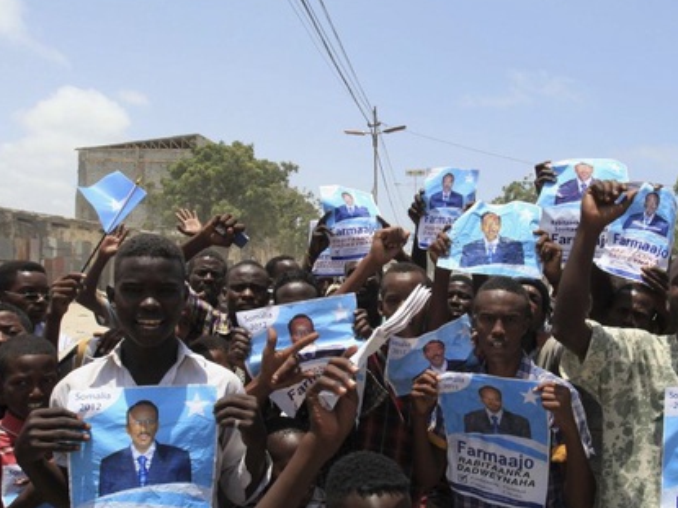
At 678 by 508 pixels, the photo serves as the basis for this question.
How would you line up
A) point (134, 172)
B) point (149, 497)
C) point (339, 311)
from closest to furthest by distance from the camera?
point (149, 497)
point (339, 311)
point (134, 172)

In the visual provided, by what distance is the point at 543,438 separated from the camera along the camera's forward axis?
3.02 m

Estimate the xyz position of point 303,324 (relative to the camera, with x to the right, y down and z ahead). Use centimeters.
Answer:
(-17, 34, 367)

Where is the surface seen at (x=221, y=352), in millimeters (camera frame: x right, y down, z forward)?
(-563, 475, 3747)

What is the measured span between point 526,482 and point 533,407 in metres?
0.31

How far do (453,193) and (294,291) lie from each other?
1.51 m

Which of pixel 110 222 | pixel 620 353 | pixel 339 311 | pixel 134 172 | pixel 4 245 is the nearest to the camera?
pixel 620 353

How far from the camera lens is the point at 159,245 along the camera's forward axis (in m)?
2.73

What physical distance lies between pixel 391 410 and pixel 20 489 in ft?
5.22

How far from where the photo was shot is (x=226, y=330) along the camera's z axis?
15.5ft

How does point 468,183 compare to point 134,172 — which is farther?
point 134,172

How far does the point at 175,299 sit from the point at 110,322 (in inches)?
69.4

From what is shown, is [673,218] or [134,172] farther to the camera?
[134,172]

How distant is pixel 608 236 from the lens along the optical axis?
3992 millimetres

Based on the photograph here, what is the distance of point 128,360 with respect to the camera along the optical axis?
9.10ft

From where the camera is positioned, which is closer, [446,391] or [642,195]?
[446,391]

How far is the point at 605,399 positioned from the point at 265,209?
33.4m

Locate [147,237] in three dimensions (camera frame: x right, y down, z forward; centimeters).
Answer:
(-67, -6, 279)

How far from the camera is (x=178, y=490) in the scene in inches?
97.2

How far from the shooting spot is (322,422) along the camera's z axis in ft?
7.10

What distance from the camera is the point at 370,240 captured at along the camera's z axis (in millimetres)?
5660

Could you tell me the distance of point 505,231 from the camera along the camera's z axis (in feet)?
14.2

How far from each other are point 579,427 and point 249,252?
3129 cm
